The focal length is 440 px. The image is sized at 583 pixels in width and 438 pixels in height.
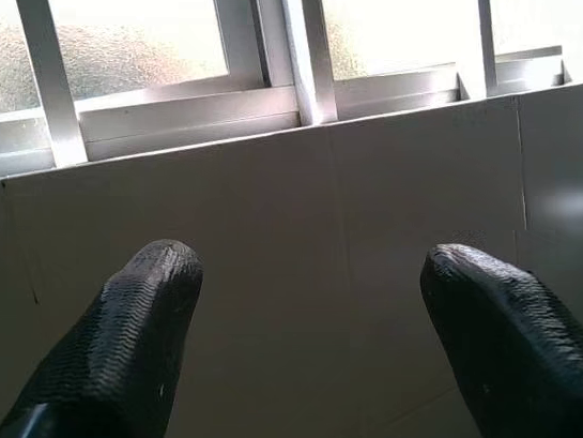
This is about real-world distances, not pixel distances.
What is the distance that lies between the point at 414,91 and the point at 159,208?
30.9cm

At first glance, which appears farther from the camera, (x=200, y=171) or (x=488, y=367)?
(x=200, y=171)

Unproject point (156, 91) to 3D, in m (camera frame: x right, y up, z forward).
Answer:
(-0.119, 0.112, 0.378)

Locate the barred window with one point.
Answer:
(291, 43)

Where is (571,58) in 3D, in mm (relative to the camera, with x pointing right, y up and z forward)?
(352, 202, 545)

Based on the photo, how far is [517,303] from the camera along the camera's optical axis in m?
0.071

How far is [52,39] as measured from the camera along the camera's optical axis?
301 mm

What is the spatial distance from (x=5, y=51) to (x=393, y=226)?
34.4 cm

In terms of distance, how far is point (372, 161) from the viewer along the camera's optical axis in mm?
332

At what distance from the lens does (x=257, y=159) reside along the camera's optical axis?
29.0 centimetres

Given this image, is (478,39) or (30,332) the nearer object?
(30,332)

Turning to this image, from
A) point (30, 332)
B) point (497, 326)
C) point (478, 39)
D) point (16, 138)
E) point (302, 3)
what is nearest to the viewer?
point (497, 326)

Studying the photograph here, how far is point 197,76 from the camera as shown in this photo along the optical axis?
0.390 meters

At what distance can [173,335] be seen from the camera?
79mm

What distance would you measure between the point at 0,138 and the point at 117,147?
76 millimetres

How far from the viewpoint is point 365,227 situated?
1.099 ft

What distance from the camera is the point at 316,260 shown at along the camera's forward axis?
319mm

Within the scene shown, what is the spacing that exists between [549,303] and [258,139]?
0.238 metres
